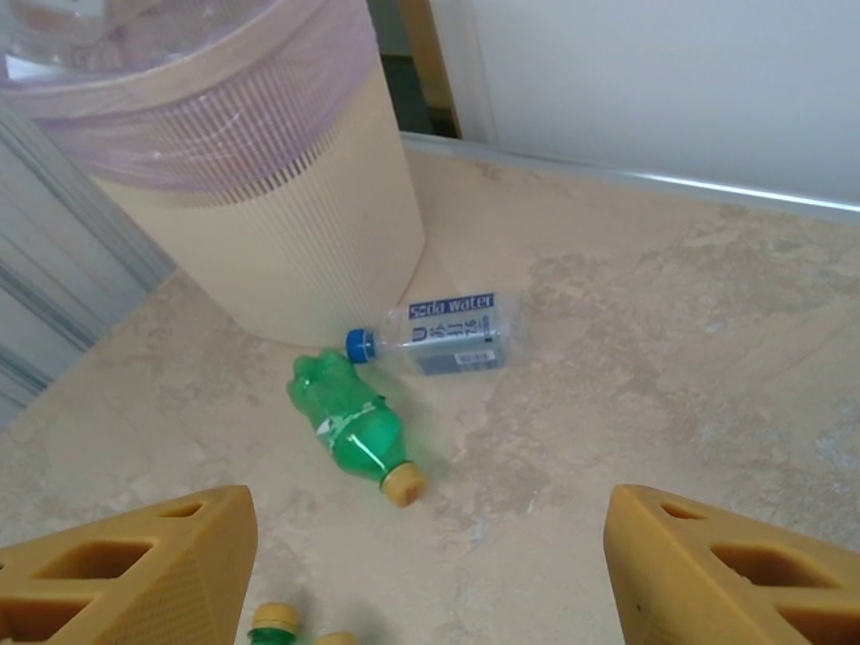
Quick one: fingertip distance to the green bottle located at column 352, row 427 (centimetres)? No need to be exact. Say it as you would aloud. Thirty-two centimetres
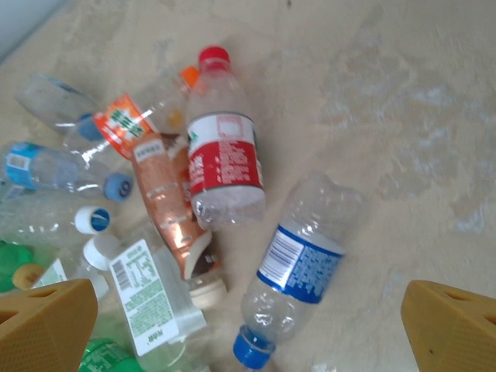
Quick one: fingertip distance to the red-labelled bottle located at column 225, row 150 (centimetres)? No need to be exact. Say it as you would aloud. Sixteen centimetres
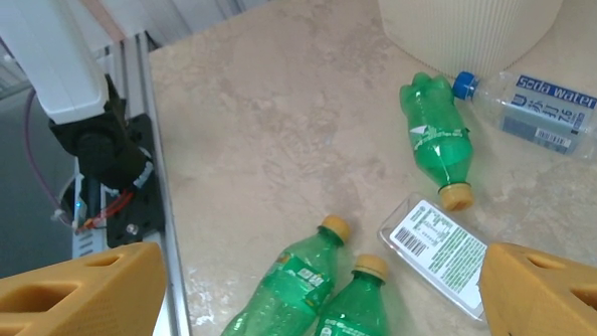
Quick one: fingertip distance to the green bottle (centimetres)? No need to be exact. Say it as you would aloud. Thirty-four centimetres
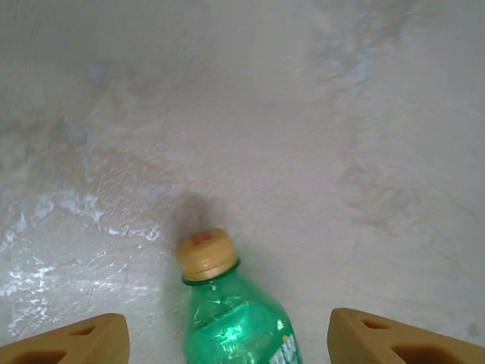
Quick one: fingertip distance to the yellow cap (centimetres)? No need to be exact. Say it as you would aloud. Seven centimetres
